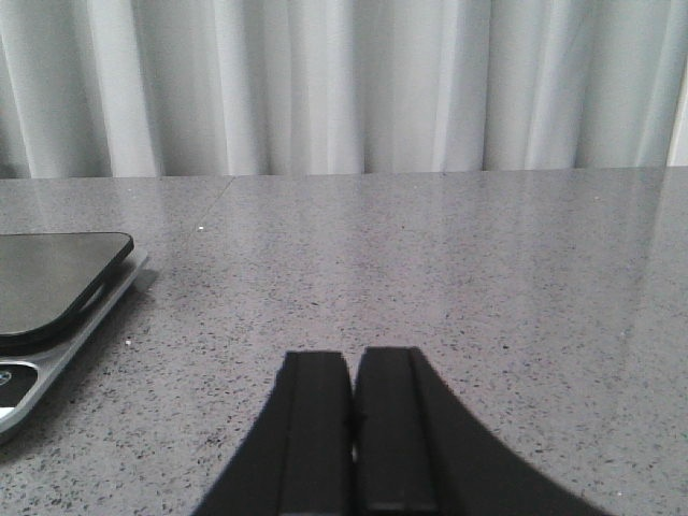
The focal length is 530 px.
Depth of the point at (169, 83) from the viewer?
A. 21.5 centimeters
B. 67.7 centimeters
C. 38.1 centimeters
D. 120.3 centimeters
B
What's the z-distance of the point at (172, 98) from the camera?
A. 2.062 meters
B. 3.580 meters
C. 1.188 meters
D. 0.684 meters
D
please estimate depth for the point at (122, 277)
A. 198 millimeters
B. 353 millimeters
B
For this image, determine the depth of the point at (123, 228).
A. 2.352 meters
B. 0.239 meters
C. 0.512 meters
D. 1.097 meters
C
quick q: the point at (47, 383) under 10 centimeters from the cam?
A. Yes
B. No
B
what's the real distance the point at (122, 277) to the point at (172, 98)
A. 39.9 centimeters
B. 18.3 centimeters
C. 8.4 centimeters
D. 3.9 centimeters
A
